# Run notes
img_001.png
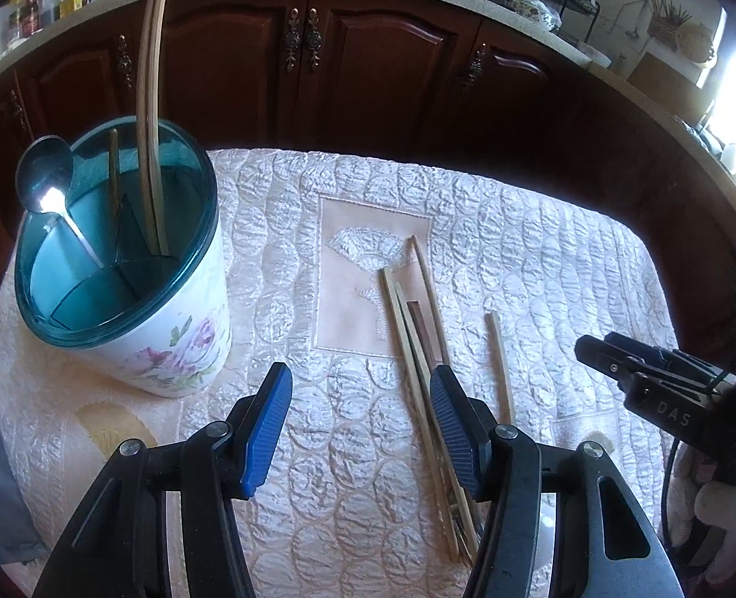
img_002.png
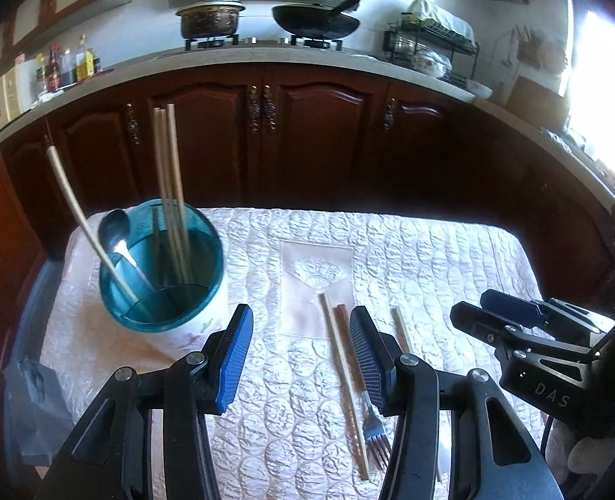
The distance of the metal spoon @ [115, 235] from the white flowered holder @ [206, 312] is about 111 millimeters.
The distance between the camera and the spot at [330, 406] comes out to 224 millimeters.
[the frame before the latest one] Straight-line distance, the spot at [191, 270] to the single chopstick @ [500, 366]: 231 millimeters.
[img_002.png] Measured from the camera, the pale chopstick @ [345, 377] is 248 millimeters away.
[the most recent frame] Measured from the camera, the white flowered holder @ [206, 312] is 180 millimeters away.
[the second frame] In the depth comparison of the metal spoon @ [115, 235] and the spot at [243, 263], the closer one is the metal spoon @ [115, 235].
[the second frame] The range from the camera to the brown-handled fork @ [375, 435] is 203 millimeters.
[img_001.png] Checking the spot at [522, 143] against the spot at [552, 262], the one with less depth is the spot at [552, 262].
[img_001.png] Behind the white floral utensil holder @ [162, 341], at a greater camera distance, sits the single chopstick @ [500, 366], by 128 millimeters.
